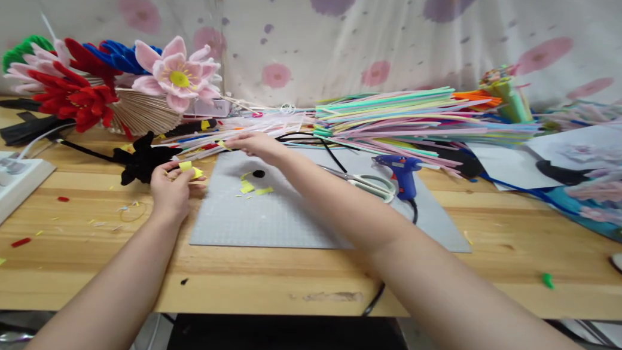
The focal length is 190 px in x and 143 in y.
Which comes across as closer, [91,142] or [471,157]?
[91,142]

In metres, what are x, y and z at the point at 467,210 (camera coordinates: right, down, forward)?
(0.298, 0.091, 0.457)

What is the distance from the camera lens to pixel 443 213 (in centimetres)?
43.0

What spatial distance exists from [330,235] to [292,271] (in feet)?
0.299

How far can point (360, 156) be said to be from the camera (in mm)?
500

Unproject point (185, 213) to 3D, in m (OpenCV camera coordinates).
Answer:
(-0.194, 0.080, 0.263)

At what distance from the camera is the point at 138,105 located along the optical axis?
0.308m

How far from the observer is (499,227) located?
44.5cm

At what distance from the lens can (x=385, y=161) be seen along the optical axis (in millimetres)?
437

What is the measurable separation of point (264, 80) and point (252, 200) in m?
0.426

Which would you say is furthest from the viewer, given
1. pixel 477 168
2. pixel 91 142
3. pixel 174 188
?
pixel 477 168

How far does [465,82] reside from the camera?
0.597 meters

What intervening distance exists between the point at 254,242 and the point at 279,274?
6.6cm

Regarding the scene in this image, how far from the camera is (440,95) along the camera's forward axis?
1.649ft

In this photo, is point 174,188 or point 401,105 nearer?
point 174,188

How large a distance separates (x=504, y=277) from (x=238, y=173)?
1.540 ft

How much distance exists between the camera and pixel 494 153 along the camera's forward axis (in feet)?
1.893

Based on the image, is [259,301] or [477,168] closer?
[259,301]

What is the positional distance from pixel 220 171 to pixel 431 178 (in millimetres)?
471

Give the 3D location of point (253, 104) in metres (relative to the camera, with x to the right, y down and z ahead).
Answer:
(-0.173, -0.285, 0.541)

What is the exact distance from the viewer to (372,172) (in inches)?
18.18

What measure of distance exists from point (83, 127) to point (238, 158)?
27.9cm

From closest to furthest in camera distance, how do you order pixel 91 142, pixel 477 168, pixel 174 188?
pixel 174 188, pixel 91 142, pixel 477 168
